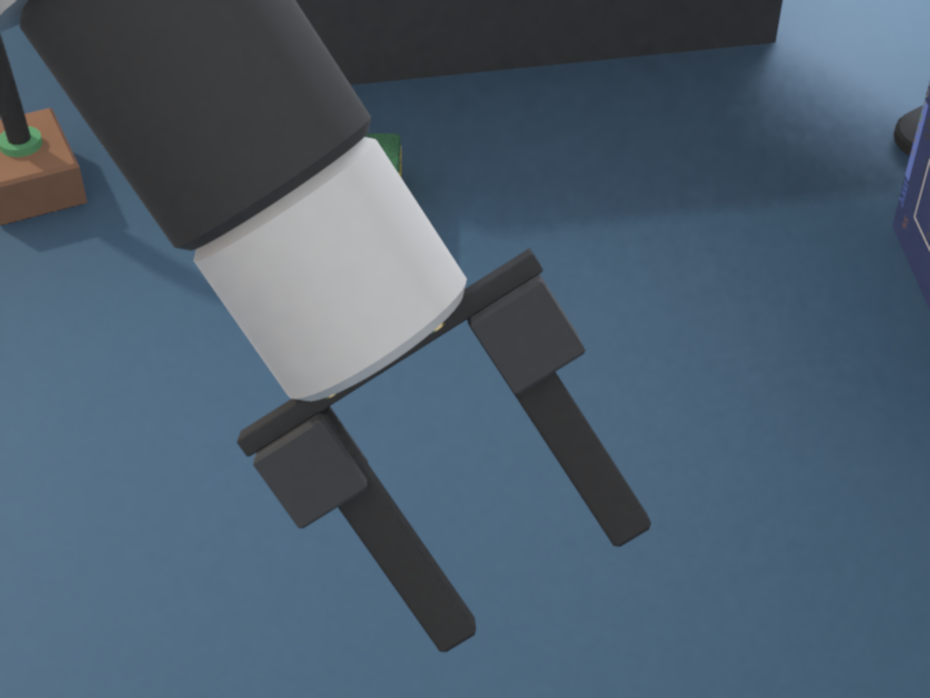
Is point (634, 567) in front of point (234, 257), as seen from the camera? Return a boolean.

False

Is point (746, 113) in front of point (201, 295), as seen from the camera? Return a boolean.

False

Is point (148, 393) in front of point (324, 486), as seen from the camera? Return a boolean.

False

What's the distance to point (687, 13) from the camera position?

95.1 centimeters.

